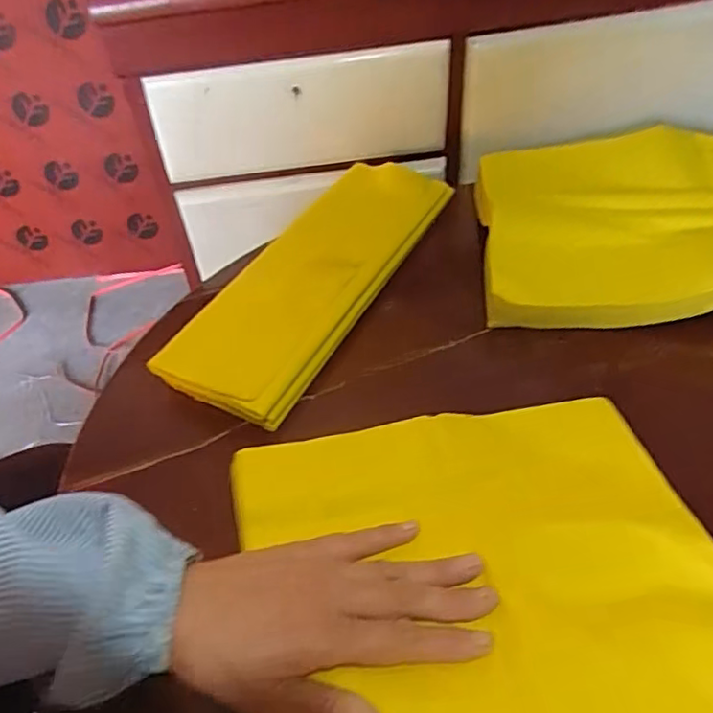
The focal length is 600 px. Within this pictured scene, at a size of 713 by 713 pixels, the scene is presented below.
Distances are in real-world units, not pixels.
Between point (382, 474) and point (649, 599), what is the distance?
0.16 meters

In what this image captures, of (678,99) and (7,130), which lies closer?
(678,99)

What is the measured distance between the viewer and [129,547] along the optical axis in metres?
0.30

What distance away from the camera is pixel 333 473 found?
401 millimetres

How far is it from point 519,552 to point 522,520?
0.066 feet

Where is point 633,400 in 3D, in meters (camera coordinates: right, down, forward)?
(0.207, 0.033, 0.482)

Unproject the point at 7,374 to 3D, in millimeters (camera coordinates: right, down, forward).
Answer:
(-758, 39, 1232)

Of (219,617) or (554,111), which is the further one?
(554,111)

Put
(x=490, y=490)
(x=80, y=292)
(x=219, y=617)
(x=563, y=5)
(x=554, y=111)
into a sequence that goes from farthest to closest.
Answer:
(x=80, y=292), (x=554, y=111), (x=563, y=5), (x=490, y=490), (x=219, y=617)

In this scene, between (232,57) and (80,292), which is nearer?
(232,57)

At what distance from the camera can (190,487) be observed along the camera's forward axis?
0.46 metres

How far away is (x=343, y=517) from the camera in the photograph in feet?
1.26

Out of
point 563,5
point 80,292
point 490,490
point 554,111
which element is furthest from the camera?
point 80,292

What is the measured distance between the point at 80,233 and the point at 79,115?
0.925ft

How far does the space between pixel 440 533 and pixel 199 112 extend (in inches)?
21.75

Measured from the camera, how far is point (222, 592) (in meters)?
0.32

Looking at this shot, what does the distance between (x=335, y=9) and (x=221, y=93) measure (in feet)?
0.51

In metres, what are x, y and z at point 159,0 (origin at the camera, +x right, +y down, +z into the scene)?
(-0.200, -0.359, 0.592)

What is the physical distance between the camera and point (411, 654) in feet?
1.05

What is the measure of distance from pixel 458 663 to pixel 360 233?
1.288ft

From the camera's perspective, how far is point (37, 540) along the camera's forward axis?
1.005 ft

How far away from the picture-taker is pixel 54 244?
1.39 metres

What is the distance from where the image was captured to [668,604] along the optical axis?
34.3cm
